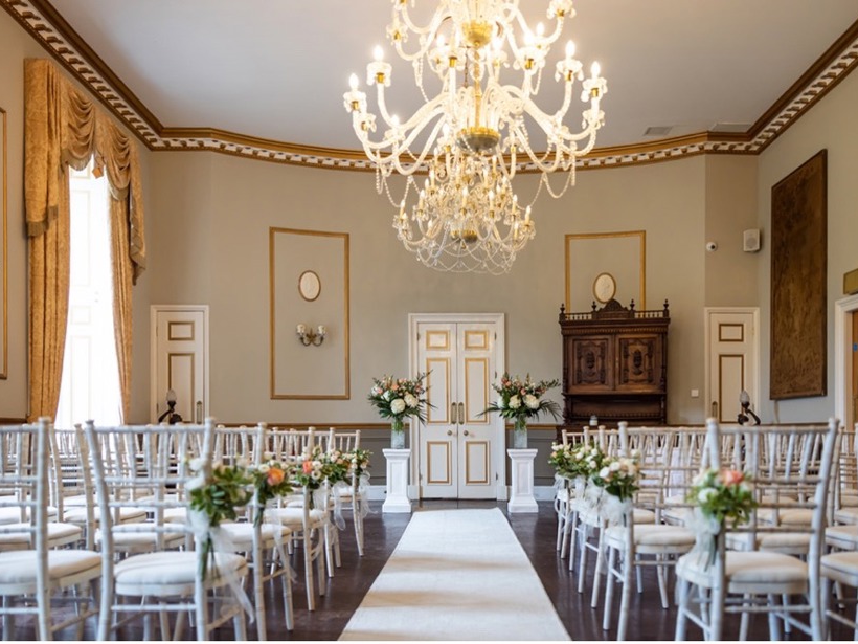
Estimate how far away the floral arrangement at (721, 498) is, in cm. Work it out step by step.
Opposite edges: (685, 500), (756, 500)
Physical span ~ 25.5 cm
Apparent span = 756 - 685 = 71 px
Focal length ~ 890 px
Distance from the camera = focal length * physical span / apparent span = 890 * 25.5 / 71 = 319.6 cm
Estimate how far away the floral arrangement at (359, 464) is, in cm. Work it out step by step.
Opposite edges: (358, 448), (358, 477)
Physical span ~ 21.8 cm
Apparent span = 477 - 448 = 29 px
Distance from the camera = focal length * physical span / apparent span = 890 * 21.8 / 29 = 669.0 cm
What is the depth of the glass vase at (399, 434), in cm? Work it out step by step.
Opposite edges: (399, 419), (398, 449)
Physical span ~ 34.3 cm
Apparent span = sqrt((399 - 398)**2 + (449 - 419)**2) = 30 px
Distance from the camera = focal length * physical span / apparent span = 890 * 34.3 / 30 = 1017.6 cm
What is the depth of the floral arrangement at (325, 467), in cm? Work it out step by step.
Opposite edges: (292, 476), (351, 460)
Physical span ~ 34.7 cm
Apparent span = sqrt((351 - 292)**2 + (476 - 460)**2) = 61 px
Distance from the camera = focal length * physical span / apparent span = 890 * 34.7 / 61 = 506.3 cm
